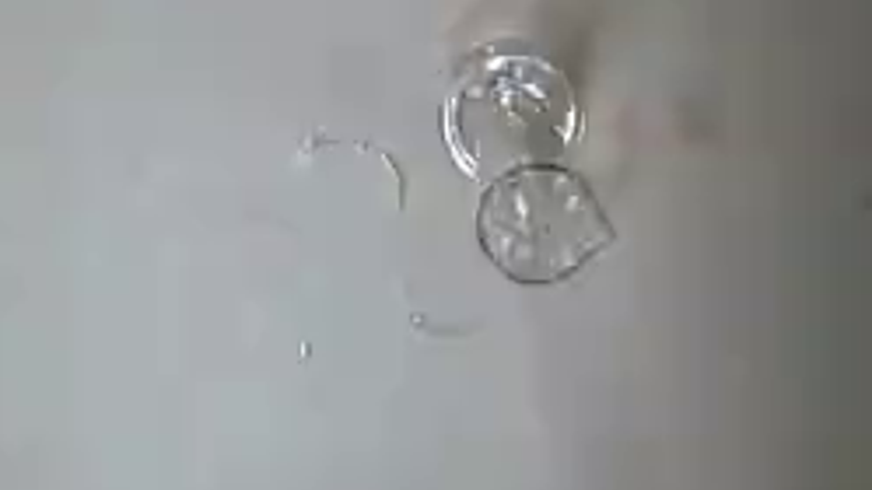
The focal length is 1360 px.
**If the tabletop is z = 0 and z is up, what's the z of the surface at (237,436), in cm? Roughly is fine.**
0 cm

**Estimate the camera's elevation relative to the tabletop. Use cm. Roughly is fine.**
57 cm

